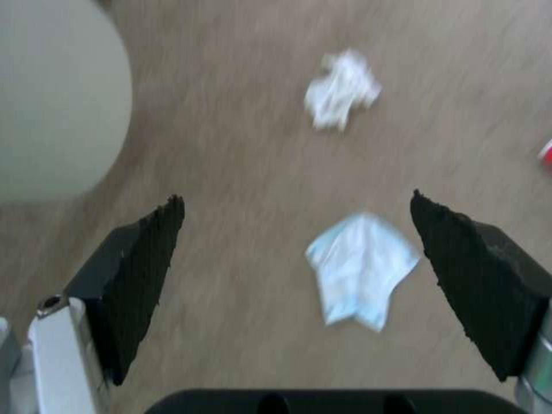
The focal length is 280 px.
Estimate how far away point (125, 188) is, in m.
0.503
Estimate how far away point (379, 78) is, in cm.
45.1
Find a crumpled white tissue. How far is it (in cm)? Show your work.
Position in the image: (342, 95)
Endpoints: (310, 114), (367, 64)
Size in pixels = √((367 − 310)² + (114 − 64)²) = 76 px
Physical size ≈ 11.6 cm
Depth = focal length × physical size ÷ size in pixels = 280 × 11.6 ÷ 76 = 42.7 cm
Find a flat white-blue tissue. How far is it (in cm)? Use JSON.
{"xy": [362, 268], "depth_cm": 36.4}
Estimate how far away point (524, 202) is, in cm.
35.4
